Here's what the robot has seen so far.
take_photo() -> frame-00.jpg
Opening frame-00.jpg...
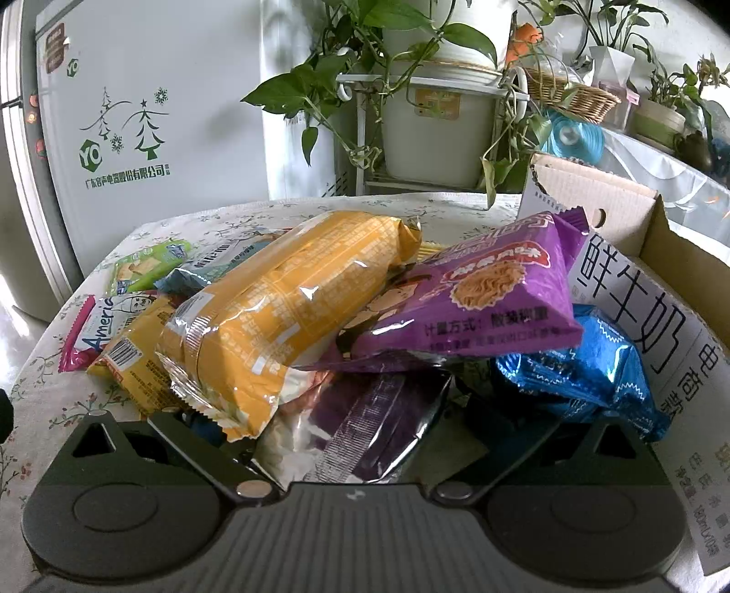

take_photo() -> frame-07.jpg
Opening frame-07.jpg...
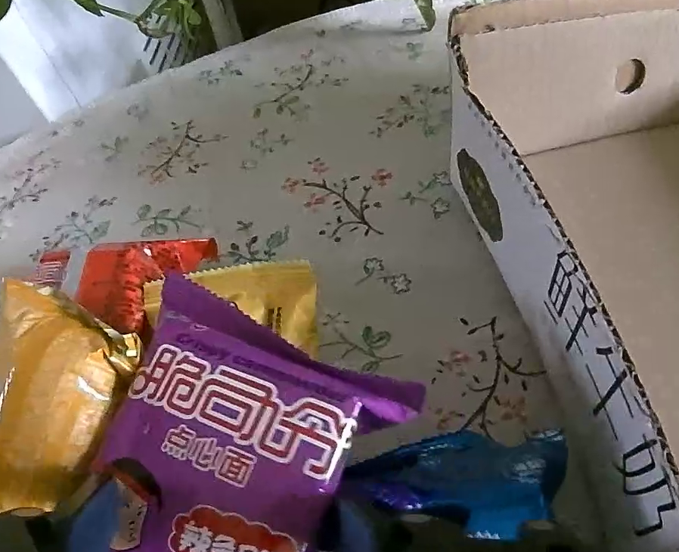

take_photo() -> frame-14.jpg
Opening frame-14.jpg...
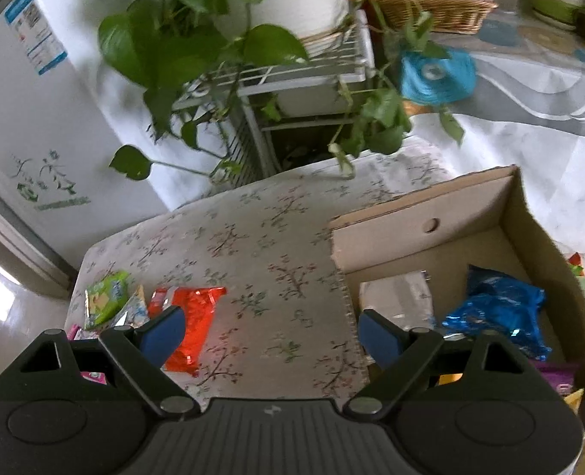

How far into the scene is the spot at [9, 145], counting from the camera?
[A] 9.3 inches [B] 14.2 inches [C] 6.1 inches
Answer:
[B]
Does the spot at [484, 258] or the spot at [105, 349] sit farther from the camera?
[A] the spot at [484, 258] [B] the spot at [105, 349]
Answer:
[A]
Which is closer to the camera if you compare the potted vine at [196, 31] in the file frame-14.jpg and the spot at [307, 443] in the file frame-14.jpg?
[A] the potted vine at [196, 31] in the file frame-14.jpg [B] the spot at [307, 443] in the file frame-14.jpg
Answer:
[B]
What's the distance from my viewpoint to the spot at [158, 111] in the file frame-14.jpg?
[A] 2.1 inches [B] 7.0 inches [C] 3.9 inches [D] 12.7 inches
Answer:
[D]
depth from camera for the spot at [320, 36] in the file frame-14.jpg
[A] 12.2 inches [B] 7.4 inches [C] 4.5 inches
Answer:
[A]
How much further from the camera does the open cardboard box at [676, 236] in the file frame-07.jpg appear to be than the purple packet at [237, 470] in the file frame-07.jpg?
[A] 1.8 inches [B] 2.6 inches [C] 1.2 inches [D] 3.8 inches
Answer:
[D]
